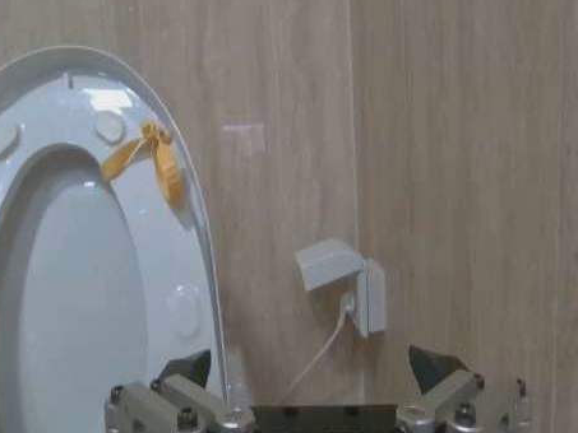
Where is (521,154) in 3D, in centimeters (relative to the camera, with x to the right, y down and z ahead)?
(22.1, -4.4, 39.1)

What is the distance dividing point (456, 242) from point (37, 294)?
1.782ft

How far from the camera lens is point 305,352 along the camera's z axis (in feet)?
2.723

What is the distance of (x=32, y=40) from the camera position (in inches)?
30.86

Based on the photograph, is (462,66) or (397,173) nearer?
(462,66)

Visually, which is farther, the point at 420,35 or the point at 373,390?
the point at 373,390

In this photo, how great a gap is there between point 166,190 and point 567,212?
0.405 metres

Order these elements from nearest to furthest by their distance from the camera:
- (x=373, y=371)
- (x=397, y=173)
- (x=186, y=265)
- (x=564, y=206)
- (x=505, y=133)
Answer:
1. (x=564, y=206)
2. (x=505, y=133)
3. (x=186, y=265)
4. (x=397, y=173)
5. (x=373, y=371)

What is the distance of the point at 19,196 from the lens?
536 millimetres

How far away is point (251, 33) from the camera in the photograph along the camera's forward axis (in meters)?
0.816

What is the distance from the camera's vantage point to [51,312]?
0.552 meters

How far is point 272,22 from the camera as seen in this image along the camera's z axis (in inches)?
32.22

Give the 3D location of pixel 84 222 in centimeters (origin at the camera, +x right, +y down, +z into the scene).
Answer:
(-27.8, 0.6, 56.8)

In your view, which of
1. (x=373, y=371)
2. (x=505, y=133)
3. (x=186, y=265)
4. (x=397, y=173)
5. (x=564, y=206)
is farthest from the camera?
(x=373, y=371)

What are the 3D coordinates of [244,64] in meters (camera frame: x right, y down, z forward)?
(-0.087, -0.222, 0.817)

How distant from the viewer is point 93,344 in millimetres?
556

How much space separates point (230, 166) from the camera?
0.823m

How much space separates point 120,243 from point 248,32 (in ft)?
1.355

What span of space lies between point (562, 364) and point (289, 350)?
0.544 m

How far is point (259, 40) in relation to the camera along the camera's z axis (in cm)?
81.7

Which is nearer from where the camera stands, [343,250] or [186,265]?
[186,265]

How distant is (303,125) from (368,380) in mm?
398

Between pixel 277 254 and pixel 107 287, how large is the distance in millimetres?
348
